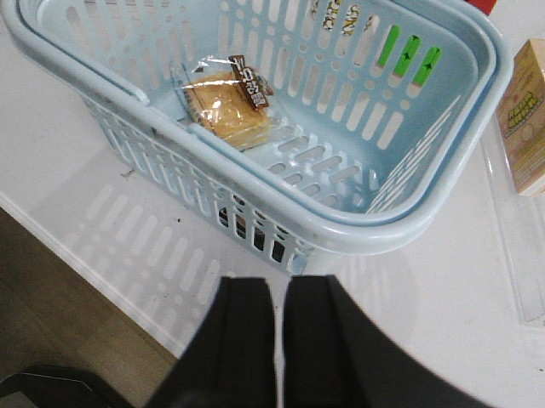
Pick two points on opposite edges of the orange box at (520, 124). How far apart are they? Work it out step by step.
True size ≈ 16.5 cm
Edges: (520, 49), (520, 194)
Apparent size = 194 - 49 = 145 px
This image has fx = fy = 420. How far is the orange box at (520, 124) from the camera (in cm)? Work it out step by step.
Depth = focal length · true size / apparent size = 420 · 16.5 / 145 = 47.8 cm
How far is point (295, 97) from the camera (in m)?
0.465
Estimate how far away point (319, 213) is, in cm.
21.9
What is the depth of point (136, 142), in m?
0.340
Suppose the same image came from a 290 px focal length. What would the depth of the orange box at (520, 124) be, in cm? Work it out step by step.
Depth = focal length · true size / apparent size = 290 · 16.5 / 145 = 33.0 cm
